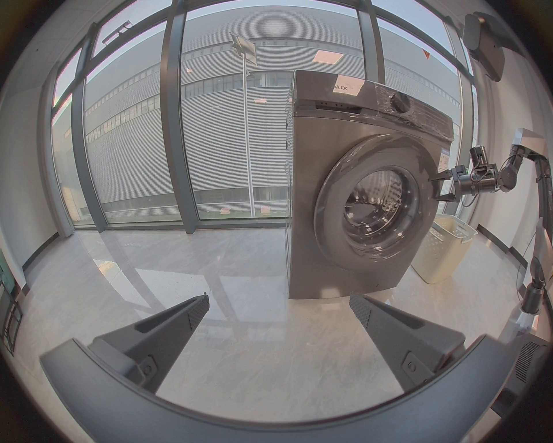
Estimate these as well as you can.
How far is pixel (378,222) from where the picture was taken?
0.522 m
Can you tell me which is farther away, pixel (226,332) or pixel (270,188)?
pixel (270,188)
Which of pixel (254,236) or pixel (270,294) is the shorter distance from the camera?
pixel (270,294)
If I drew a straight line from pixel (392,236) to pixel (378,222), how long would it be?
0.078 m
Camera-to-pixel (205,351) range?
0.427 m
